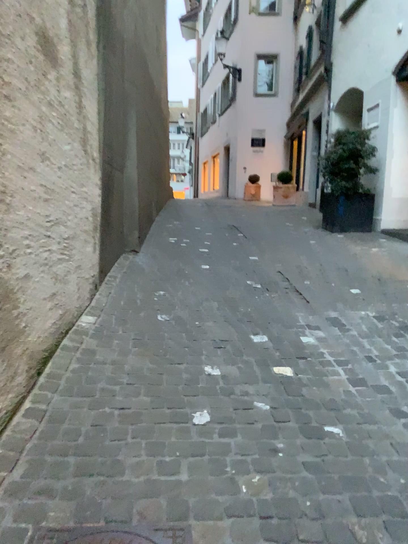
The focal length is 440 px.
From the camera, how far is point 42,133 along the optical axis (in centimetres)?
232

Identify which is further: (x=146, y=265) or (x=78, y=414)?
(x=146, y=265)

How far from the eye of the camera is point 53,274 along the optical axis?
245 centimetres

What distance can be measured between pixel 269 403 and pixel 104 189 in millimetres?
2587

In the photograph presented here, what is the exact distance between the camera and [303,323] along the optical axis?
3.24 m

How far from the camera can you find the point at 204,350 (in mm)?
2713

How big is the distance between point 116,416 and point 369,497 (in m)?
1.09

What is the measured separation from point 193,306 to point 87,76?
1.88 m

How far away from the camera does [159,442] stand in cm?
186

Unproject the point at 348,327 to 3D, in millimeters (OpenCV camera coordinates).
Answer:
(1044, 440, 3191)

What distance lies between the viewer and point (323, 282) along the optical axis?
4.23 meters

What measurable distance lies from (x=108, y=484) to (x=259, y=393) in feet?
3.05

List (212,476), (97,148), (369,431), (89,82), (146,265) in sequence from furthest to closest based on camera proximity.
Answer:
(146,265) > (97,148) > (89,82) > (369,431) > (212,476)

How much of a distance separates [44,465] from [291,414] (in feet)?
3.63

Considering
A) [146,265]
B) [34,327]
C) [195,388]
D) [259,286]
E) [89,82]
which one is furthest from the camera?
[146,265]

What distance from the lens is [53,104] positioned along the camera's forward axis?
252 cm

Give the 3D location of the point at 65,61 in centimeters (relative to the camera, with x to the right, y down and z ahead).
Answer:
(-86, -128, 279)

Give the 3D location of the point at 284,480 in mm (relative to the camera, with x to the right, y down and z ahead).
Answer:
(309, 811, 1682)

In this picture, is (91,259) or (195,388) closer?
(195,388)

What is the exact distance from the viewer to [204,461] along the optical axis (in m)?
1.76

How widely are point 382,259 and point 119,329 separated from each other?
333 centimetres

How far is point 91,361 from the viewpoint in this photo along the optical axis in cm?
249
